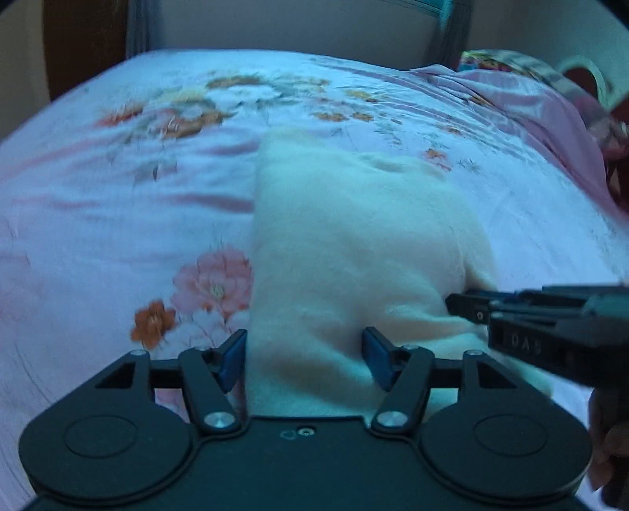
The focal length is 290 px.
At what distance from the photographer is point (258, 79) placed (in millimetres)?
539

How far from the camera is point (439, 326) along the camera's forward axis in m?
0.162

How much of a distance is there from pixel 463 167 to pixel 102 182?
0.474 m

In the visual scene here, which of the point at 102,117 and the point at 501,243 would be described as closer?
the point at 501,243

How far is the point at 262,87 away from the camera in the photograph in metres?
0.490

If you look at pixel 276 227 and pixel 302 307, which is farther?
pixel 276 227

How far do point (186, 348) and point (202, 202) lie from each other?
0.140 m

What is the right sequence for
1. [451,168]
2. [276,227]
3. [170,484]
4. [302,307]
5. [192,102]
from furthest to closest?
[192,102] > [451,168] > [276,227] > [302,307] > [170,484]

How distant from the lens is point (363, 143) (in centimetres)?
35.4

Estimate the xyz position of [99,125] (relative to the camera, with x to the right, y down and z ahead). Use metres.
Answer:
(-0.339, -0.231, 0.347)

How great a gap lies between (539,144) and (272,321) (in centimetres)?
88.8

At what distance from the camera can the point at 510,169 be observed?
1.357ft

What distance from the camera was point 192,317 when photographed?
0.166m

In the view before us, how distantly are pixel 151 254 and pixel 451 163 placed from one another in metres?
0.400

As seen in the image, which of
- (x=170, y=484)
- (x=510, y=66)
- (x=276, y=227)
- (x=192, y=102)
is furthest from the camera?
(x=510, y=66)

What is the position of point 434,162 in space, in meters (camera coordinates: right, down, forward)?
(0.179, -0.147, 0.365)

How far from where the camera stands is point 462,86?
752mm

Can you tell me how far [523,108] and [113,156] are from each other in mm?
991

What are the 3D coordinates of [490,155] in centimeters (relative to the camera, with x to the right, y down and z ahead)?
(33.6, -20.2, 43.1)

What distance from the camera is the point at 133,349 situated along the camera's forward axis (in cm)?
14.5

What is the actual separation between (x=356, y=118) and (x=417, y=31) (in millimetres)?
1651

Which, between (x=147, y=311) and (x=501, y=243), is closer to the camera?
(x=147, y=311)

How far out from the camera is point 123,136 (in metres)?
0.320
